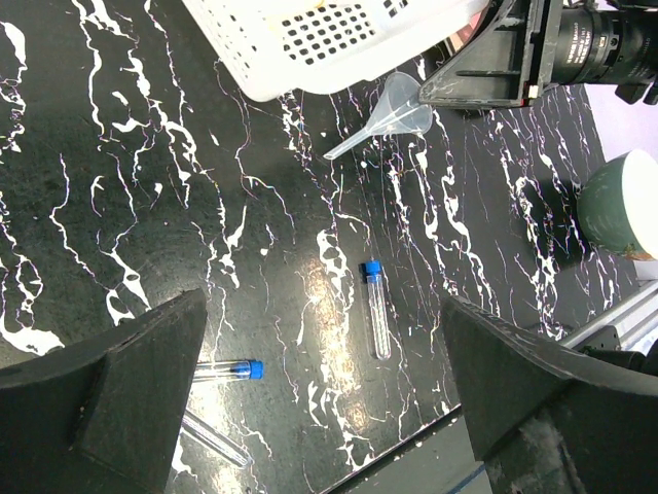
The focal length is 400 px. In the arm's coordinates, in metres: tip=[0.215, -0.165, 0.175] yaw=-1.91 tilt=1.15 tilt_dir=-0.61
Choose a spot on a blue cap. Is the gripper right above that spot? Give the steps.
Blue cap: at (257, 365)
Spot straight below the gripper: (206, 317)
Gap right in the picture ~ 0.036 m
Gap up in the picture ~ -0.034 m
Picture right, in the arm's axes = (cos(yaw), sin(yaw)) = (cos(-1.91), sin(-1.91)) = (-0.333, -0.943)
Picture up, in the arm's axes = (-sin(yaw), cos(yaw)) = (0.943, -0.333)
Move = gap right * picture right + gap up * picture up = 0.036 * (-0.333, -0.943) + (-0.034) * (0.943, -0.333) = (-0.044, -0.023) m
Target = tip + move = (0.215, -0.165) + (-0.044, -0.023) = (0.171, -0.188) m
Length of the move = sqrt((-0.044)**2 + (-0.023)**2) = 0.050 m
Lined up (within 0.02 m)? 0.050 >= 0.02, so no
